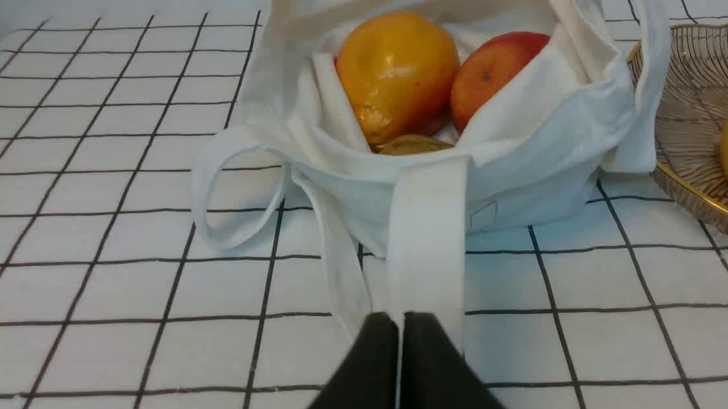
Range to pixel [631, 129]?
0.292 metres
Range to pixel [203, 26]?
0.533 metres
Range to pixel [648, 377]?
0.261 metres
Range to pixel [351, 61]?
0.346 metres
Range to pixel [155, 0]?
0.544 metres
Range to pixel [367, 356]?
0.095 metres
